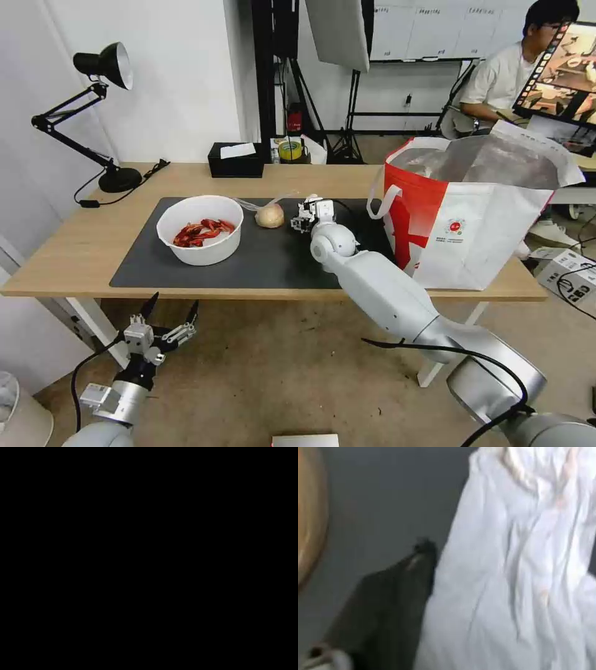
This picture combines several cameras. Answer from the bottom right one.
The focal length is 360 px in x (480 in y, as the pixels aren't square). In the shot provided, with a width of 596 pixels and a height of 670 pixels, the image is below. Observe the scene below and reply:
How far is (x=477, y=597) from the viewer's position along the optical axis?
109mm

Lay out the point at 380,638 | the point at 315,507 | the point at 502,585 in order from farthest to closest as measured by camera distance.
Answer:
the point at 315,507 > the point at 502,585 > the point at 380,638

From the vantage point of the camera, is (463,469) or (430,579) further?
(463,469)

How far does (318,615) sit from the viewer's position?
13.2 centimetres

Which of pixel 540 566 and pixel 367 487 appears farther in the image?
pixel 367 487

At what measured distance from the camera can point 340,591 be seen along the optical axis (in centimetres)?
13.6

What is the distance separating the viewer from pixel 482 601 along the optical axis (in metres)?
0.107

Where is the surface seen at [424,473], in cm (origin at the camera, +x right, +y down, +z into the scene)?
(-0.9, -2.8, 16.2)

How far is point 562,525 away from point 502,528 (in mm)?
20

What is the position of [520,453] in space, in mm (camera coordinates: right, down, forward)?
(27, -29, 130)

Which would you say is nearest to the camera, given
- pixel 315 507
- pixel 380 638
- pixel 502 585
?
pixel 380 638

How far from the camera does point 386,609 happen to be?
0.092 meters

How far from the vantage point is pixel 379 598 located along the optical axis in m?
0.096

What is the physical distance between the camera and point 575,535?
10.9cm

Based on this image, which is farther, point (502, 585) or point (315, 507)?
point (315, 507)

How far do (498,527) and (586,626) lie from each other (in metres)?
0.038

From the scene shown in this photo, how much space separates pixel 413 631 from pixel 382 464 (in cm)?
8.1

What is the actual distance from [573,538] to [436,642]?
4.9cm

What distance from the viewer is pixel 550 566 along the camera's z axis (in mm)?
107

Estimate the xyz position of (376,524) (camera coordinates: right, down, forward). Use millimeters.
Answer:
(-27, -10, 150)

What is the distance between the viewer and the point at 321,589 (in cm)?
13.8

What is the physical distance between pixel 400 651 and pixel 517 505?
5.5cm
